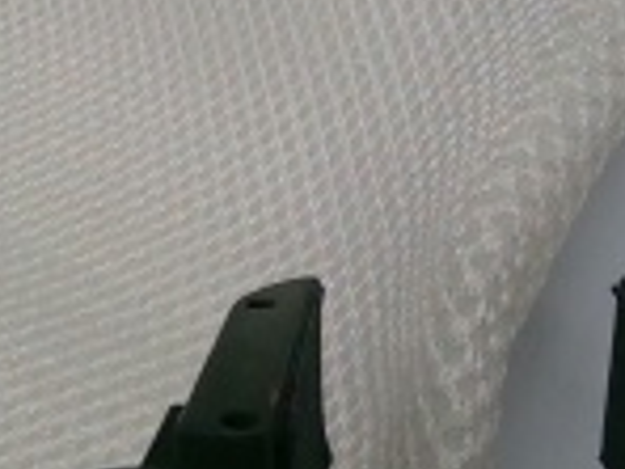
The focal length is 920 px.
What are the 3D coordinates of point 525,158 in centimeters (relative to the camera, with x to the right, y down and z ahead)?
(2.6, -0.9, 11.1)

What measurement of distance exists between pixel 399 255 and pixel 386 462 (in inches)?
1.61

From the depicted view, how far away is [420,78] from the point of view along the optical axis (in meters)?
0.165

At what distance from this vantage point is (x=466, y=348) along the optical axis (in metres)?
0.097

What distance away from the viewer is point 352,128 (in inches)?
6.59

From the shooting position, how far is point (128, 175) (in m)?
0.182

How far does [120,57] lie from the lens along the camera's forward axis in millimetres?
196

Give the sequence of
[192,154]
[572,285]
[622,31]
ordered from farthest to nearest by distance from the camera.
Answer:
[192,154], [572,285], [622,31]

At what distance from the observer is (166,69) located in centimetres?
19.1

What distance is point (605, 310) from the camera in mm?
143

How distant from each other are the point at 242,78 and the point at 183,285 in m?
0.044

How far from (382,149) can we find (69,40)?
79 mm

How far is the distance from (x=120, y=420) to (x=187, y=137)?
6.3 centimetres

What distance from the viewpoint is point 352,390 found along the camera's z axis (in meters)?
0.128

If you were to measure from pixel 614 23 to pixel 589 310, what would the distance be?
4.4 cm

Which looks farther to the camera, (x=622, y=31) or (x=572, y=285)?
(x=572, y=285)

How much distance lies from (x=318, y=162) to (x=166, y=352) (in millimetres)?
44

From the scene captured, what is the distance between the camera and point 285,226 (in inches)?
6.45

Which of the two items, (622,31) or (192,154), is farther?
(192,154)

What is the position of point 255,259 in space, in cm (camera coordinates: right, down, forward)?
(-1.0, 0.5, 16.2)

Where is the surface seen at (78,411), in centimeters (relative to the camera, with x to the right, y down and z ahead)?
(-3.6, 2.8, 14.3)

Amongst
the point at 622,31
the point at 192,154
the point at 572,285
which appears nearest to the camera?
the point at 622,31
